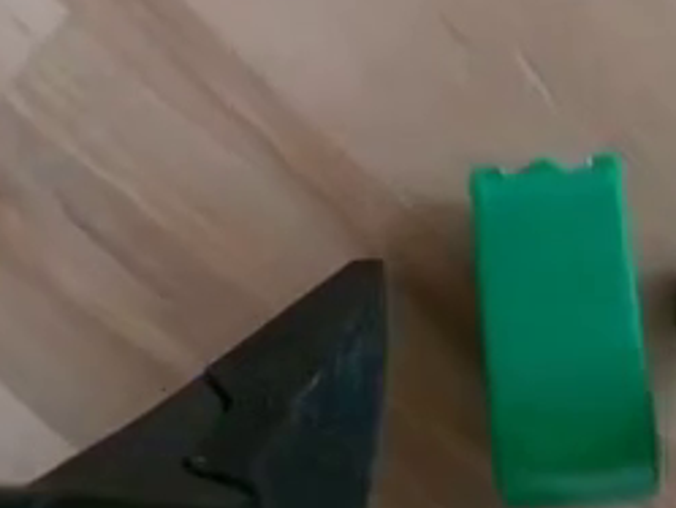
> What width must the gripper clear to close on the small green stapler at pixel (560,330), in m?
Just about 0.017 m.
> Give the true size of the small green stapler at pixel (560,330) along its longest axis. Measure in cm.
Estimated 3.8 cm.
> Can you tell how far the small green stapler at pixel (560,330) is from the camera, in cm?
About 9.5 cm from the camera.
